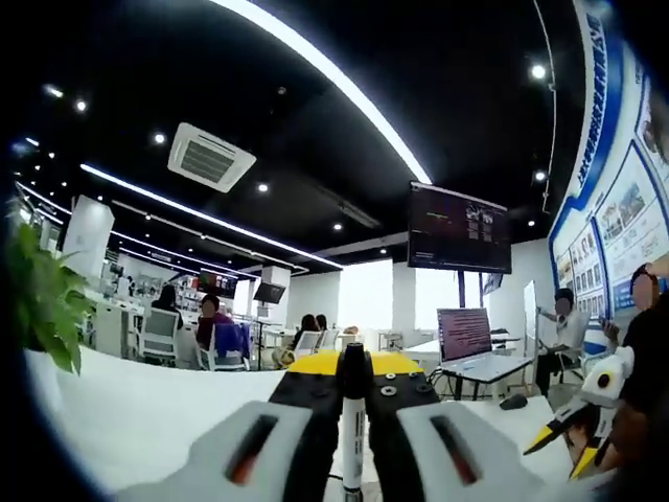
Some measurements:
Give the depth of the marker located at 351,418 relative to the camera. I need it in metres. Number only.
=> 0.10
Straight-line distance, the point at 407,326 to the marker located at 351,418? I need it in metres. Number only.
=> 4.76
What distance is the point at 231,385 from the camera at? I need it in metres. Number only.
=> 0.62
farther from camera: the point at 407,326 or the point at 233,383?
=> point at 407,326
I wonder if the point at 416,340 is further away from the camera than the point at 408,68.
=> yes
does the camera sit more than 1 meter from the point at 353,142
=> yes
Camera distance of the point at 400,254? I need it in metres. Number only.
=> 5.12
